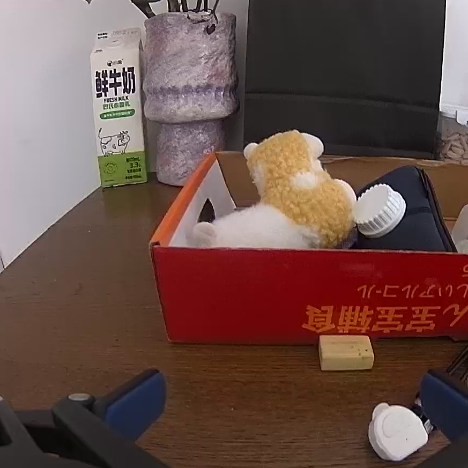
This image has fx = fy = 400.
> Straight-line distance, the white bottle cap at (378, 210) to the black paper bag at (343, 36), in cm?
Approximately 29.9 centimetres.
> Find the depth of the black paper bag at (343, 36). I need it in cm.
Approximately 43.9 centimetres.
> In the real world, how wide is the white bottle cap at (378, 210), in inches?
Approximately 1.6 inches.
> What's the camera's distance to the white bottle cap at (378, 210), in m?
Approximately 0.280 metres.
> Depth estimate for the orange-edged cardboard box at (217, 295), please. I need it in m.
Approximately 0.229 metres.
